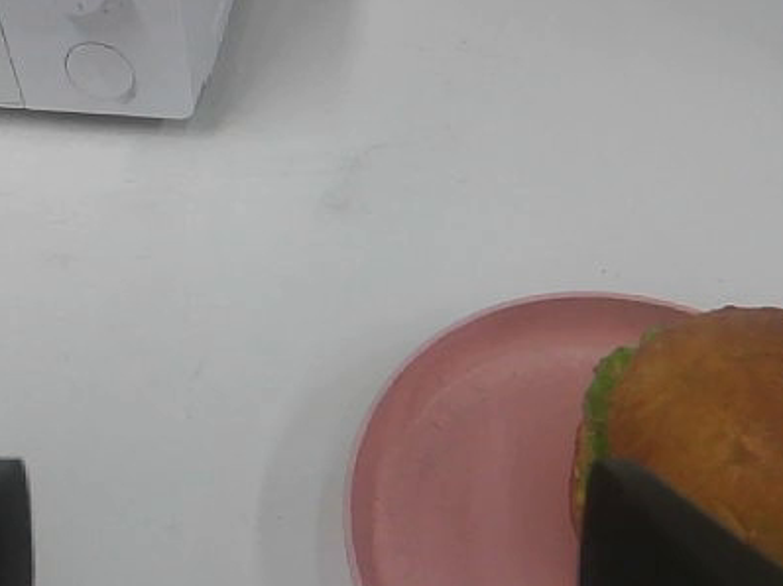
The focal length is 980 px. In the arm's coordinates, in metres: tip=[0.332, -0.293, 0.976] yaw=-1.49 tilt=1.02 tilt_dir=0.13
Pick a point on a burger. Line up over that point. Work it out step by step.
Burger: pixel (762, 437)
Where the gripper would land: below the image
Gap right in the image ≈ 0.126 m
Gap up in the image ≈ 0.088 m
Image right, in the arm's axes = (cos(yaw), sin(yaw)) = (cos(-1.49), sin(-1.49)) = (0.081, -0.997)
Image up, in the arm's axes = (-sin(yaw), cos(yaw)) = (0.997, 0.081)
Move = gap right * image right + gap up * image up = 0.126 * (0.081, -0.997) + 0.088 * (0.997, 0.081) = (0.098, -0.118) m
Target = tip + move = (0.332, -0.293) + (0.098, -0.118) = (0.430, -0.411) m
Distance to move = sqrt(0.098^2 + (-0.118)^2) = 0.153 m
Already lined up (within 0.02 m)? 0.153 >= 0.02, so no
